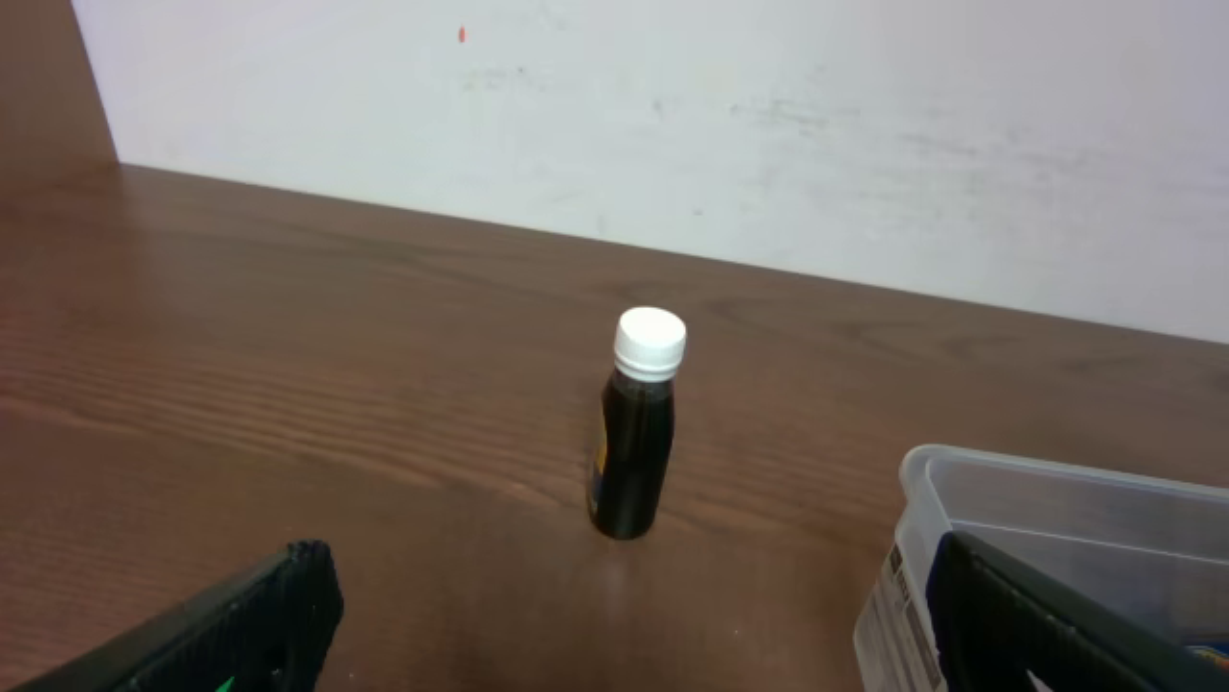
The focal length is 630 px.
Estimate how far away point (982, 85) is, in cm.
51.3
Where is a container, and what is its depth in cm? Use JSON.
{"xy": [1120, 531], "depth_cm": 24.8}
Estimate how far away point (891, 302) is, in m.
0.59
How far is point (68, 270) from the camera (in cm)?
45.3
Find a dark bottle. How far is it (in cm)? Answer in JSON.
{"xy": [650, 337], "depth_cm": 26.0}
